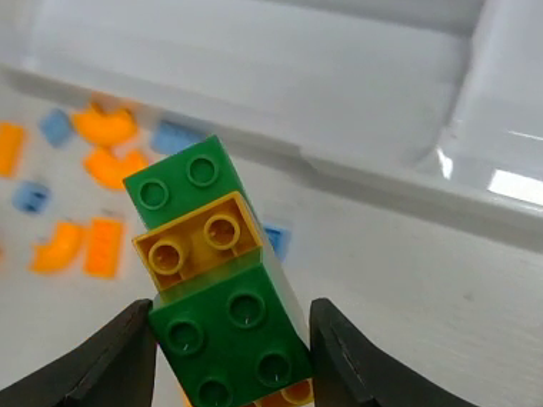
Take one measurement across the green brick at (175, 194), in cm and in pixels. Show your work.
Real size ≈ 3.0 cm
Edge pixels: (139, 212), (233, 167)
Size in the image = √((233 − 139)² + (212 − 167)²) = 104 px
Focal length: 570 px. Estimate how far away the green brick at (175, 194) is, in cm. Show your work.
Depth = focal length × real size ÷ size in the image = 570 × 3.0 ÷ 104 = 16.4 cm
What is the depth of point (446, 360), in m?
0.25
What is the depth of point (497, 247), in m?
0.25
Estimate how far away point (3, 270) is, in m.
0.34
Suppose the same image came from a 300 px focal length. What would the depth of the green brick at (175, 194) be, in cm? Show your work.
Depth = focal length × real size ÷ size in the image = 300 × 3.0 ÷ 104 = 8.7 cm
